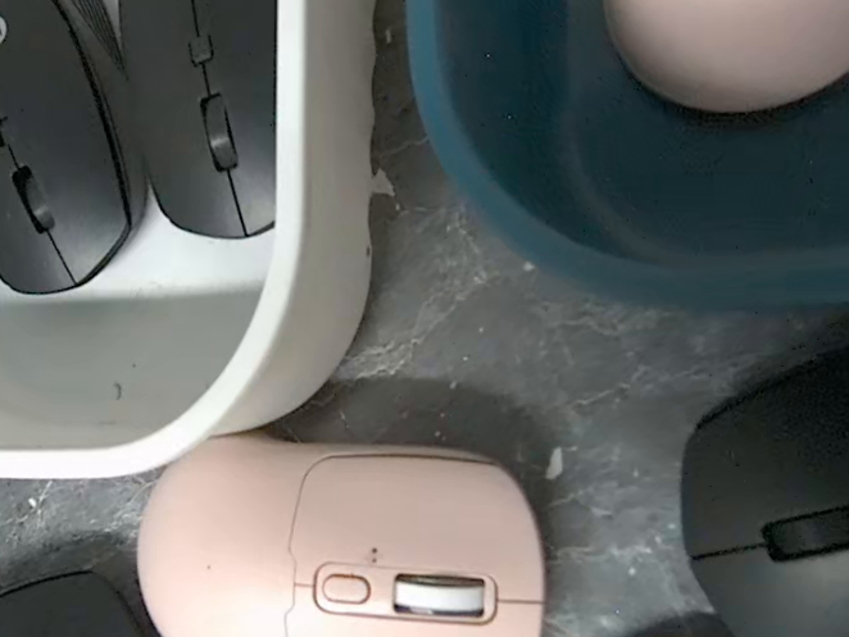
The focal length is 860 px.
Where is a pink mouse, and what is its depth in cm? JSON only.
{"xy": [337, 569], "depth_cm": 18.6}
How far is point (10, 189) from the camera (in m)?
0.245
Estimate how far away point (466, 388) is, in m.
0.213
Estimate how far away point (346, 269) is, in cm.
19.6
